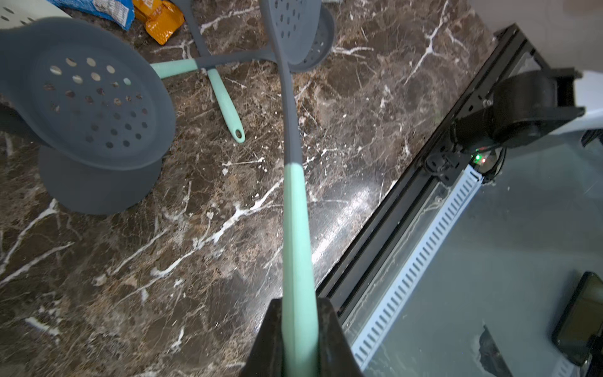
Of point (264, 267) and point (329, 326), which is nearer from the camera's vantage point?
point (329, 326)

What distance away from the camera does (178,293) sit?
0.940 feet

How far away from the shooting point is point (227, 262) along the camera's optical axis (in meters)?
0.304

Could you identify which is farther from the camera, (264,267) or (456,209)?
(456,209)

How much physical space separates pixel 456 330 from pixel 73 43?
59.2 centimetres

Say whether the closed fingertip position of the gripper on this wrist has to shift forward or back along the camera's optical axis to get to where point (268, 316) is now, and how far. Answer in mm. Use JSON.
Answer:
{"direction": "back", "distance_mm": 29}

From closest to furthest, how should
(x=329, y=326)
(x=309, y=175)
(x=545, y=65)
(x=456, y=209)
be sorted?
(x=329, y=326), (x=309, y=175), (x=456, y=209), (x=545, y=65)

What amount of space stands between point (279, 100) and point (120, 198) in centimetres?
26.0

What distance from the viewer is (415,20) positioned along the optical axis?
42.1cm

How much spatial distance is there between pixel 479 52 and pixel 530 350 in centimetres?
56.2

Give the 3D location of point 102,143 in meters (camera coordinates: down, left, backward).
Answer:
(-0.033, 0.156, -0.168)

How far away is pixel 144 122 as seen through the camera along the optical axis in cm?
19.7

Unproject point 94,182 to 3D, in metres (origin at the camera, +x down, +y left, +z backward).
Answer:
(-0.007, 0.267, -0.275)

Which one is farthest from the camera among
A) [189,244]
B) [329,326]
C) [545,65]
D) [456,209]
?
[545,65]

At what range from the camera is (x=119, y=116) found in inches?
7.05

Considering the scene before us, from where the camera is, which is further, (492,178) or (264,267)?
(492,178)

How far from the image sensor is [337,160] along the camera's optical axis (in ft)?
1.167

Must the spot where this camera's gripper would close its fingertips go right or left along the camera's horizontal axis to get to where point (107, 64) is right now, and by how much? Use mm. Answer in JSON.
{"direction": "left", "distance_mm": 157}

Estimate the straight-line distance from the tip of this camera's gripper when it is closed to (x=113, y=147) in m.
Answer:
0.190

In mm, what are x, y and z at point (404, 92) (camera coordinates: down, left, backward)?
(-169, -199, -399)

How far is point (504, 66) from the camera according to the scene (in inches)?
17.72

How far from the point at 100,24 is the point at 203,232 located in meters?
0.315

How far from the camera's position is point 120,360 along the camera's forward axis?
266 mm

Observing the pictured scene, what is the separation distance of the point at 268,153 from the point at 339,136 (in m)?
0.126

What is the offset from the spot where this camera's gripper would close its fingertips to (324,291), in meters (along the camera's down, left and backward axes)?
(0.101, -0.040, -0.234)

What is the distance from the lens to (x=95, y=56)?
166mm

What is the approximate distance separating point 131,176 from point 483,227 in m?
0.595
